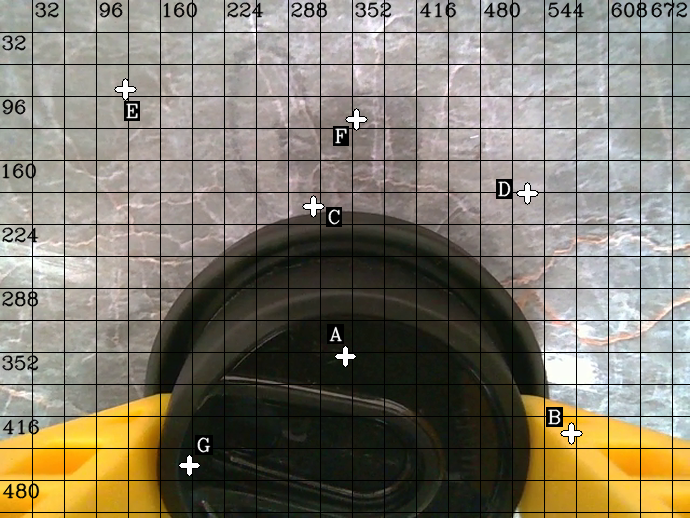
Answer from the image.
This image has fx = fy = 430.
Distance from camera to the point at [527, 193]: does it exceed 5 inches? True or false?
False
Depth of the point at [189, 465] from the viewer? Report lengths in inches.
3.0 inches or so.
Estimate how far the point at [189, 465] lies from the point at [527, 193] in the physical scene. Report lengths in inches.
Around 3.3 inches, point to point.
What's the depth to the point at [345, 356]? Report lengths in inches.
That's 2.9 inches.
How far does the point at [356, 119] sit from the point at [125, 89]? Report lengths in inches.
Close to 1.8 inches.
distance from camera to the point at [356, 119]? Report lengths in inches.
It's roughly 3.3 inches from the lens.
